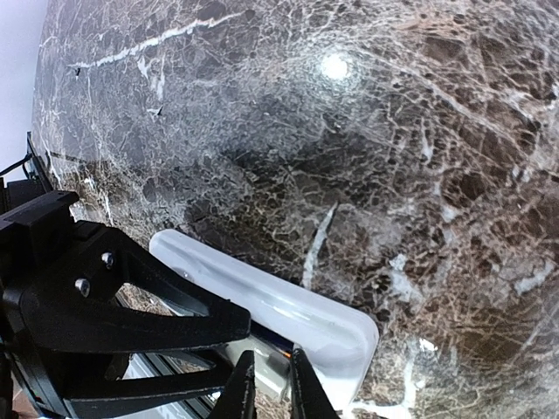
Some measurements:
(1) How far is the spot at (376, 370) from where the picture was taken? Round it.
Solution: Depth: 11 centimeters.
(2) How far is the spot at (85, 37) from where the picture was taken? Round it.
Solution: Depth: 23 centimeters.
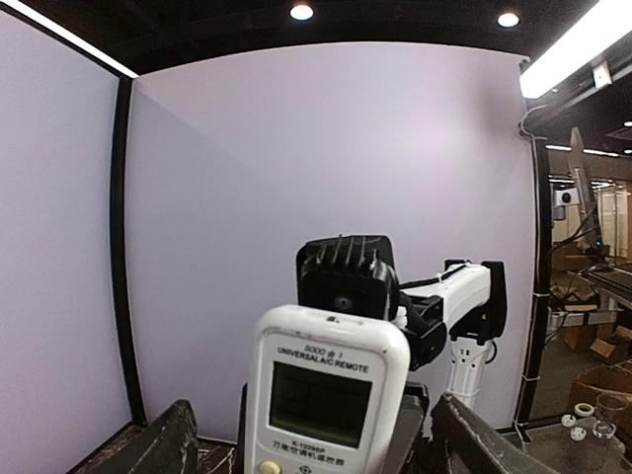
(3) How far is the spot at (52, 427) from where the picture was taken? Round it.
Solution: Depth: 50 centimeters.
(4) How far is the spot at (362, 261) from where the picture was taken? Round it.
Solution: Depth: 13 centimeters.
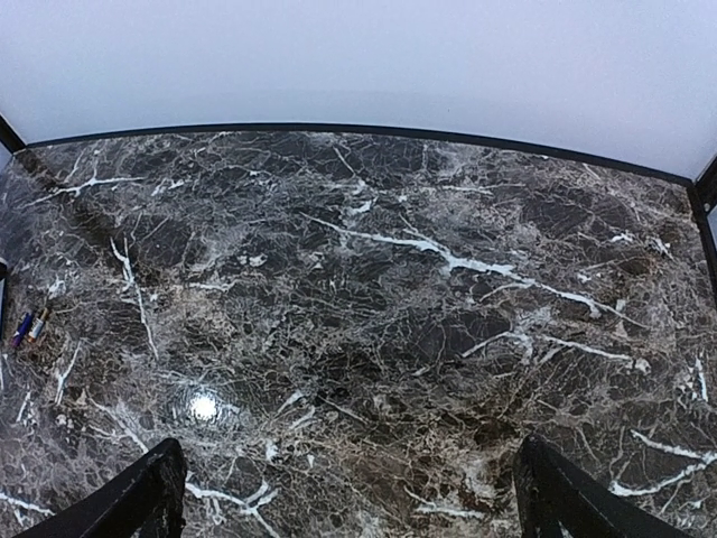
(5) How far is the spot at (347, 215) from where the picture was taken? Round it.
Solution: Depth: 35 centimeters.
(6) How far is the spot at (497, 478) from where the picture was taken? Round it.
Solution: Depth: 23 centimeters.
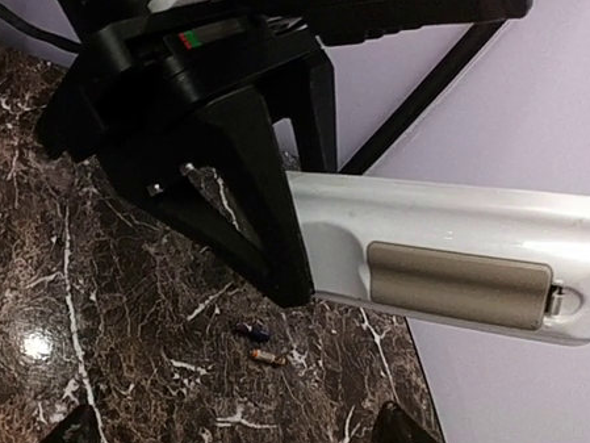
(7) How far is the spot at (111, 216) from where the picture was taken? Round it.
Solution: Depth: 46 centimeters.
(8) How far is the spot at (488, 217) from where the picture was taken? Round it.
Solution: Depth: 12 centimeters.
